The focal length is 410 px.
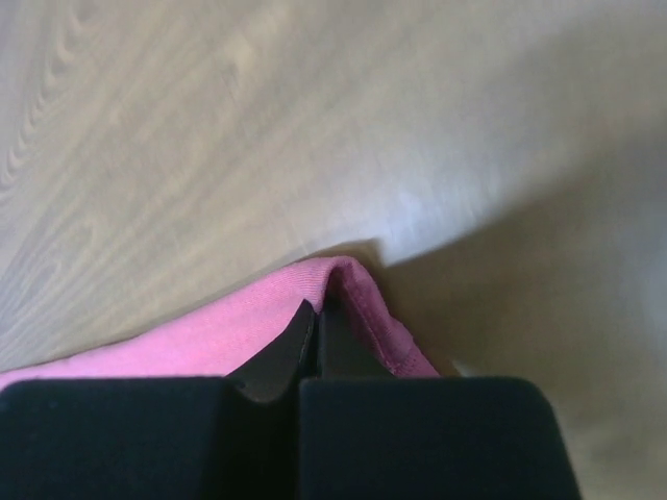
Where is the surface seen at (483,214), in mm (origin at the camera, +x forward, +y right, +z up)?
(114, 41, 11)

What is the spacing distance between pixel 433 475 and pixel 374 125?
110mm

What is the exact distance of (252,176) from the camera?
0.158m

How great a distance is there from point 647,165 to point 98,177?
0.779 ft

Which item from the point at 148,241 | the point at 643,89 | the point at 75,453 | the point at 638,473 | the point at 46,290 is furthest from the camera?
the point at 46,290

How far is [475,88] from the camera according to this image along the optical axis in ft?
0.350

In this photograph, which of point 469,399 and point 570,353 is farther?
point 570,353

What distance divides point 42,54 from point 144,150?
9.5cm

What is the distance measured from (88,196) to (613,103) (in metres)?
0.247

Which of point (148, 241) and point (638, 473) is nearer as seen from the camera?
point (638, 473)

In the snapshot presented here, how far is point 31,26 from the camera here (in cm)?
21.9

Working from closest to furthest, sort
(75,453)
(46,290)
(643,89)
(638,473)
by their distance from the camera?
1. (75,453)
2. (643,89)
3. (638,473)
4. (46,290)

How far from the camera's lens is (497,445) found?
0.101 ft

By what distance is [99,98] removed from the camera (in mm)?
201

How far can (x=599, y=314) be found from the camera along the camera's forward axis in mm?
104

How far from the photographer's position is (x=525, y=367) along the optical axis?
119mm

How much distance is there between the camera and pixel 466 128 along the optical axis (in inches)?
4.35

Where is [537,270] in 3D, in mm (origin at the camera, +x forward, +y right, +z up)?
(110, 54, -5)

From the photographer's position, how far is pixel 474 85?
0.107 meters

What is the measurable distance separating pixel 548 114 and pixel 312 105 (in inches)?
2.80

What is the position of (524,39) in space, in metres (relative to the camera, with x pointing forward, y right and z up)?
(0.098, 0.045, 0.051)

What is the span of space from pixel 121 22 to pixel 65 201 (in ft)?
0.402
